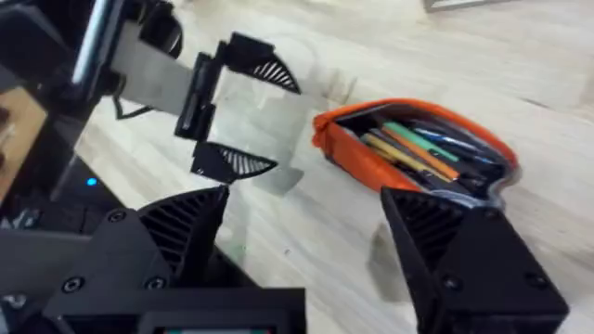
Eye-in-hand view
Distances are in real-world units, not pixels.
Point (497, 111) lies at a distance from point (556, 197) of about 10.9 centimetres.
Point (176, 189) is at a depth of 61.8 centimetres.
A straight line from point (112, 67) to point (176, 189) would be 35.8 centimetres long.
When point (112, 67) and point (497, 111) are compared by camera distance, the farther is point (497, 111).
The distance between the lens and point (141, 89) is 33.1 centimetres.
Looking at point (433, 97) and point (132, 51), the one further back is point (433, 97).
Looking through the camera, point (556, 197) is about 34.7 centimetres away.
